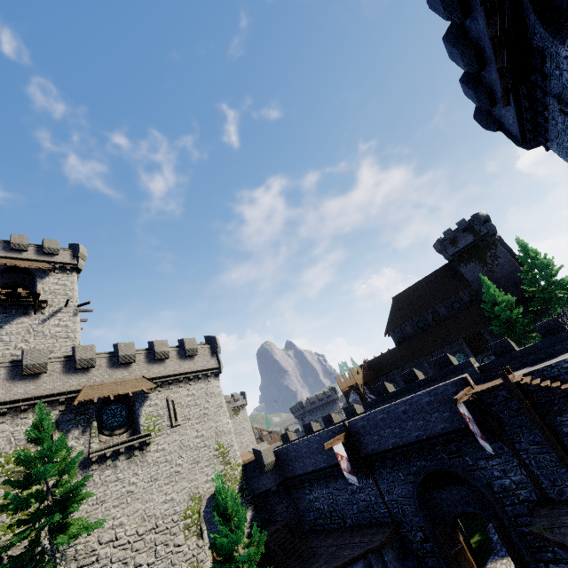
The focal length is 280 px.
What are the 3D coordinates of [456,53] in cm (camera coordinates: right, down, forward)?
(725, -967, 1193)

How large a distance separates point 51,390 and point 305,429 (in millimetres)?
23204

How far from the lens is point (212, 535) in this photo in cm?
1559

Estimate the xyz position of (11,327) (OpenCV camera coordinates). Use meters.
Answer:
(-24.48, 3.87, 25.56)

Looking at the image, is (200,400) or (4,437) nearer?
(4,437)

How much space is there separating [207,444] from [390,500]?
15.4 metres

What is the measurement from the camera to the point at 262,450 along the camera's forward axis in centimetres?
2644

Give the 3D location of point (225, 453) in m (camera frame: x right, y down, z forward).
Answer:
(-5.32, 15.47, 25.98)

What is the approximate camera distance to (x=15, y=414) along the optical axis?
61.3 ft

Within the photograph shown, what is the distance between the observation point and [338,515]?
23375 millimetres

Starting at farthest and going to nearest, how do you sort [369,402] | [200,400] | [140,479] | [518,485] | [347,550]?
[200,400] → [369,402] → [140,479] → [347,550] → [518,485]

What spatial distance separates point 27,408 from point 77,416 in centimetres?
304

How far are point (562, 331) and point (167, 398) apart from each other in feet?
97.6

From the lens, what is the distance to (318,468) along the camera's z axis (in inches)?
962

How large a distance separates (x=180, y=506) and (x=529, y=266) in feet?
139

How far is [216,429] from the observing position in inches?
1048

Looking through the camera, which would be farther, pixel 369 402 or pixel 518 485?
pixel 369 402

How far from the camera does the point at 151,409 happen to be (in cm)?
2405

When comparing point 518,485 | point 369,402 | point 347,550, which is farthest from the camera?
point 369,402

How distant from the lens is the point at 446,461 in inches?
725

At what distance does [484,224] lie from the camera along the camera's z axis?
1599 inches

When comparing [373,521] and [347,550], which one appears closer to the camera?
[347,550]

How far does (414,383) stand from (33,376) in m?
28.5
